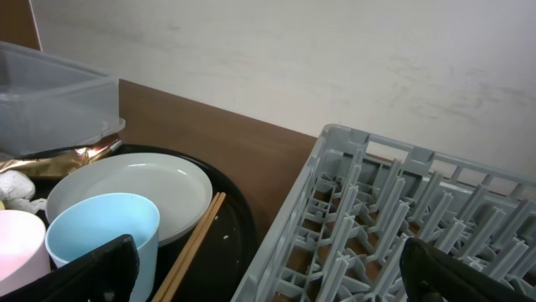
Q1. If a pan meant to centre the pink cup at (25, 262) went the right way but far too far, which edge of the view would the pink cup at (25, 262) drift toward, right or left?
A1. right

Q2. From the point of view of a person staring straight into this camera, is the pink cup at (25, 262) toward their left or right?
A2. right

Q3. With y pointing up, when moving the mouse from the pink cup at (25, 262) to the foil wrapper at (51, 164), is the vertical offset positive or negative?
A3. positive

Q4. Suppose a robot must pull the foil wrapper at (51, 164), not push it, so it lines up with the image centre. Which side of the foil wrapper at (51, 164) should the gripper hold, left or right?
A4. right

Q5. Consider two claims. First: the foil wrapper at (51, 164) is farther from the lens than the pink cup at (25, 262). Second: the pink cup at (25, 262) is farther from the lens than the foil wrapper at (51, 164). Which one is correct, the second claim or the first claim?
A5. the first claim

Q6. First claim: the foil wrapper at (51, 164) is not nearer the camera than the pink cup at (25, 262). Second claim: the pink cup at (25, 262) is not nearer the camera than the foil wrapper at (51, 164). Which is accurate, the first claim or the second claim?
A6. the first claim

